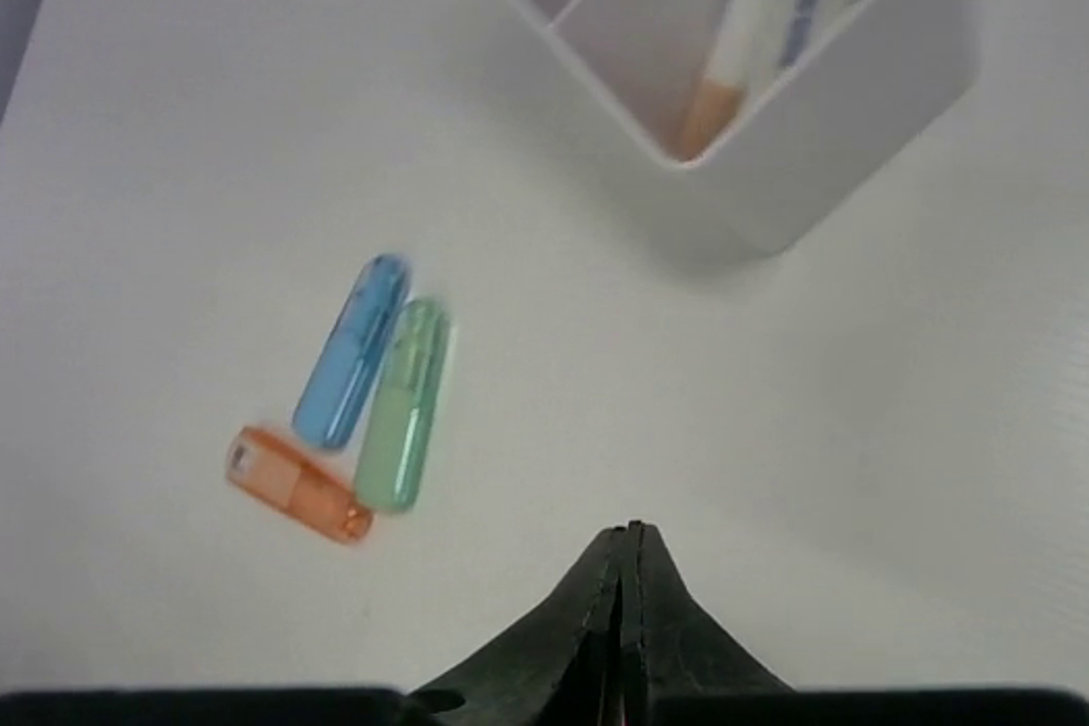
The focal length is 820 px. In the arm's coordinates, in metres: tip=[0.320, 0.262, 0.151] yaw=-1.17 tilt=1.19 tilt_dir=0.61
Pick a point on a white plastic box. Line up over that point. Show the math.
White plastic box: pixel (623, 5)
Spot straight below the gripper: (822, 588)
Gap right in the image ≈ -0.018 m
Gap up in the image ≈ 0.150 m
Image right, in the arm's axes = (cos(yaw), sin(yaw)) = (cos(-1.17), sin(-1.17)) = (0.390, -0.921)
Image up, in the arm's axes = (-sin(yaw), cos(yaw)) = (0.921, 0.390)
Move = gap right × image right + gap up × image up = -0.018 × (0.390, -0.921) + 0.150 × (0.921, 0.390) = (0.131, 0.075) m
Target = tip + move = (0.320, 0.262) + (0.131, 0.075) = (0.451, 0.337) m
Distance to move = √(0.131² + 0.075²) = 0.151 m
Lined up already (within 0.02 m)? 0.151 ≥ 0.02, so no
